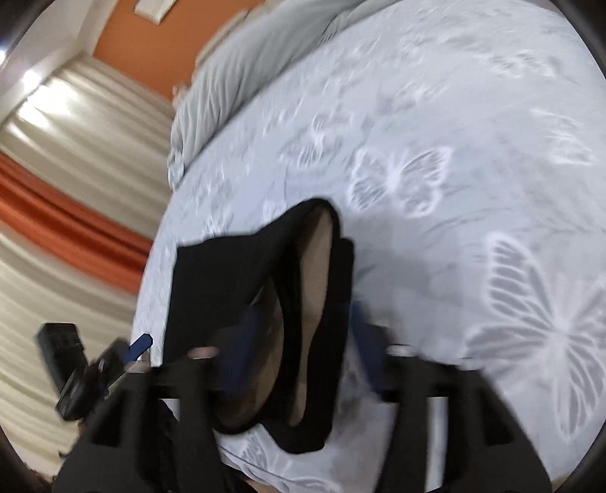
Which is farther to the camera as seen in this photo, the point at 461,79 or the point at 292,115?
the point at 292,115

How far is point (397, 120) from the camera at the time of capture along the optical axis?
0.229 m

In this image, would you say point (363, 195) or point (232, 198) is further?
point (232, 198)

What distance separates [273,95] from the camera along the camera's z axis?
0.643 metres

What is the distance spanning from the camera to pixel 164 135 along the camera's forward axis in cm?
175.0

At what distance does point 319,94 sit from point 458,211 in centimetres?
39.0

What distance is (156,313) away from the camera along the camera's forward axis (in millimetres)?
543

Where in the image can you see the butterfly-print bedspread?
(436, 125)

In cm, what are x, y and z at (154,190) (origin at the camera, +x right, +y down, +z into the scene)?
(-119.3, -44.9, 157.9)

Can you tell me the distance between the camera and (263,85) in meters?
0.778

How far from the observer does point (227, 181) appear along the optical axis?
1.724 ft

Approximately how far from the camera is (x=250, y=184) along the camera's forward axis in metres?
0.420

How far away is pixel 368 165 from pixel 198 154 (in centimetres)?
102.0

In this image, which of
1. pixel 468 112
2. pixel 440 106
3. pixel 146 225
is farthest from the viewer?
pixel 146 225

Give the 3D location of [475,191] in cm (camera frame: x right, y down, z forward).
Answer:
(13.6, -4.3, 14.2)

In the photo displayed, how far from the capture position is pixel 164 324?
0.464 m

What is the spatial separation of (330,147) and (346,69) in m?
0.270

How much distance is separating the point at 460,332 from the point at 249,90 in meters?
1.014
